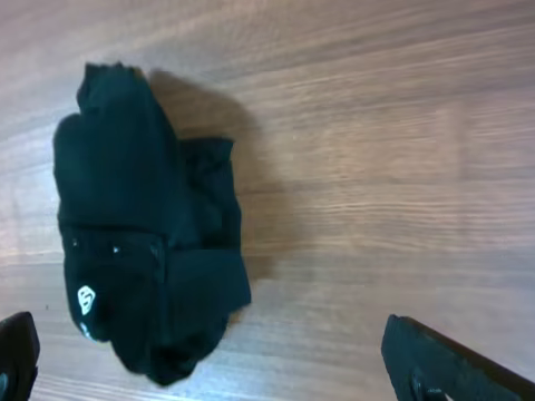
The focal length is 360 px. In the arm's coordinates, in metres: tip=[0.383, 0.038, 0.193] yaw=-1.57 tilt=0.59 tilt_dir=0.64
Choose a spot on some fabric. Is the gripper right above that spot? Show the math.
Fabric: at (151, 213)
Spot straight below the gripper: (315, 253)
Error right in the picture ≈ -0.112 m
Error up in the picture ≈ 0.031 m
Picture right, in the arm's axes = (cos(yaw), sin(yaw)) = (cos(-1.57), sin(-1.57)) = (0.001, -1.000)
Picture up, in the arm's axes = (-sin(yaw), cos(yaw)) = (1.000, 0.001)
Move = error right · picture right + error up · picture up = -0.112 · (0.001, -1.000) + 0.031 · (1.000, 0.001) = (0.031, 0.112) m
Target = tip + move = (0.383, 0.038) + (0.031, 0.112) = (0.414, 0.150) m
Length of the move = √(0.031² + 0.112²) = 0.116 m
Lined up (within 0.02 m)? 0.116 ≥ 0.02, so no
